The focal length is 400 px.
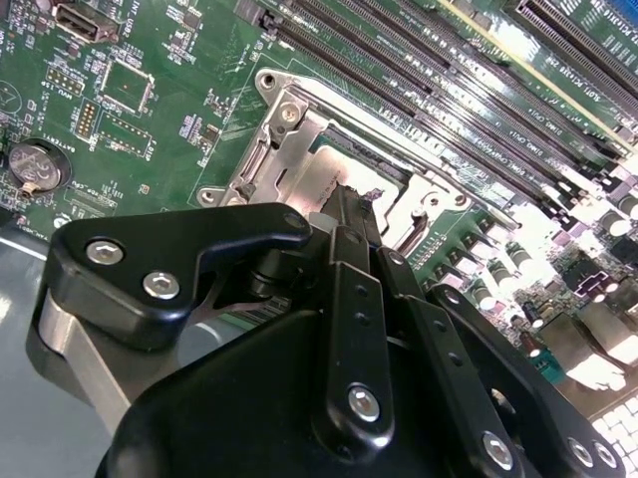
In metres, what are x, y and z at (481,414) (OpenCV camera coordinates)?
(0.030, 0.032, 0.071)

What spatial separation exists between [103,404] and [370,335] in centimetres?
5.0

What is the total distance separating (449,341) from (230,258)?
5.4 cm

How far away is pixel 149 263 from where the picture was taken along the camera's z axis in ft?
0.25

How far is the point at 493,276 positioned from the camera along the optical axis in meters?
0.19

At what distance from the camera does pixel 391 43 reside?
138mm

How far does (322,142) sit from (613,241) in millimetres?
144

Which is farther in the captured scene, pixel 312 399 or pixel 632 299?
pixel 632 299

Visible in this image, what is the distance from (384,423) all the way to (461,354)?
31 millimetres

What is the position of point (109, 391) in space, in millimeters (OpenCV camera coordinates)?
(-35, 26, 65)

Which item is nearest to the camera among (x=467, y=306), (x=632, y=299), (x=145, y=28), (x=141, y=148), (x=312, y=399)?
(x=312, y=399)

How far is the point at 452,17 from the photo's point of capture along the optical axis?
0.440 ft

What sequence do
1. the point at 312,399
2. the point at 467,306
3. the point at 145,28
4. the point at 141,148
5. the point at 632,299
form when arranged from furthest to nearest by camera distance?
the point at 632,299
the point at 141,148
the point at 145,28
the point at 467,306
the point at 312,399

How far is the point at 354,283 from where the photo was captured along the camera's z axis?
9.4 cm

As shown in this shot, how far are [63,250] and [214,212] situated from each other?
3.7 cm

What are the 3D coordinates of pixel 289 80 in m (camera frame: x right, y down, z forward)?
(-0.010, -0.058, 0.145)

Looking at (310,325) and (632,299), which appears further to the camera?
(632,299)

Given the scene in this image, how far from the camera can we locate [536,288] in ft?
0.65

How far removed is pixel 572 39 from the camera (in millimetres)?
137

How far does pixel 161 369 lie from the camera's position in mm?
69

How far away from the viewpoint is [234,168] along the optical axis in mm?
165

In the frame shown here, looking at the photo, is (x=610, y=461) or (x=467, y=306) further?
(x=467, y=306)

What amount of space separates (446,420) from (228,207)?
71 millimetres
